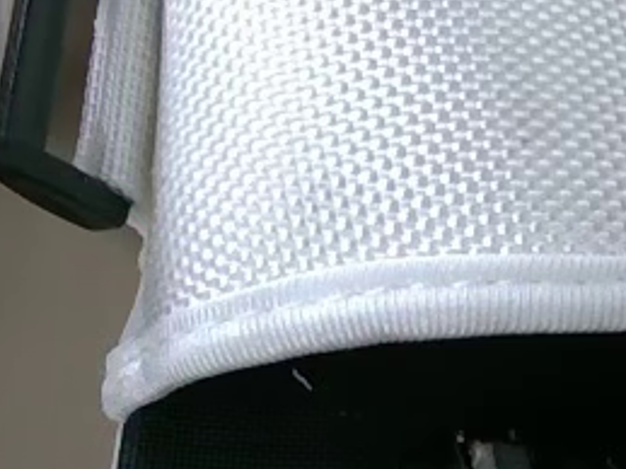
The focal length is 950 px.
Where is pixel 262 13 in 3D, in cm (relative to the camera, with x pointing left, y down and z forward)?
(0.5, -2.1, 9.7)

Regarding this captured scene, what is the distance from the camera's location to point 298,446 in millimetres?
104

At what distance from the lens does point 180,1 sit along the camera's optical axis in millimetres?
105

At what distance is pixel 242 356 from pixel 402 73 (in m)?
0.029

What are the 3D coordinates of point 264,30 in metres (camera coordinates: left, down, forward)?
(0.004, -0.019, 0.096)

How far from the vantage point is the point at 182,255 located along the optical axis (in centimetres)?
9.3

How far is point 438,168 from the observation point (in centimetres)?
8.3

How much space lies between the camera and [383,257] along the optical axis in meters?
0.080

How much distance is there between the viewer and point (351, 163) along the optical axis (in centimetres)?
8.6

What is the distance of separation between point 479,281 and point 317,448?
0.036 metres

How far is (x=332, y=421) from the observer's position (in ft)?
0.346

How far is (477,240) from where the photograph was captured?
79mm

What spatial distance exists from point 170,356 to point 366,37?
3.5 cm

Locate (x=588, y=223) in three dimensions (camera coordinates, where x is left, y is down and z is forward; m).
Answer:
(-0.024, -0.001, 0.080)

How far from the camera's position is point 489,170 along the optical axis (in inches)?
3.24

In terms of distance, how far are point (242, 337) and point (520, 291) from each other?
0.025m
